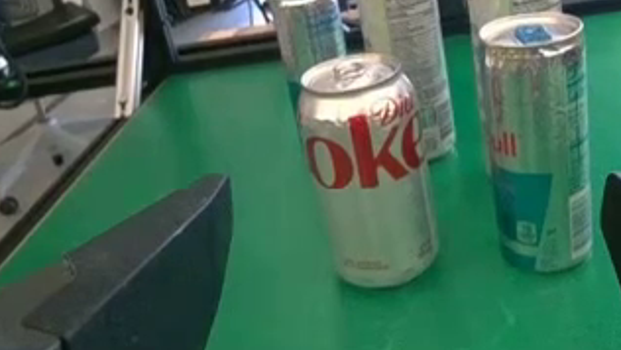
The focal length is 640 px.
Operator: After a 90-degree counterclockwise rotation of the image, is the blue-tabbed can at column 535, row 42 positioned below or above the Diet Coke can at column 360, row 113?
A) below B) above
Robot: B
Operator: Cropping away the lower part of the picture bit by bit, which of the Diet Coke can at column 360, row 113 or the blue-tabbed can at column 535, row 42 is the last to remain?
A) the blue-tabbed can B) the Diet Coke can
Robot: A
Operator: Hooking the blue-tabbed can at column 535, row 42 and towing it leftward across the picture would take it which way, away from the centre or toward the centre?
A) away from the centre B) toward the centre
Robot: B
Operator: After turning the picture upside down, would the Diet Coke can at column 360, row 113 end up nearer the top edge than the blue-tabbed can at column 535, row 42?
A) no B) yes
Robot: B
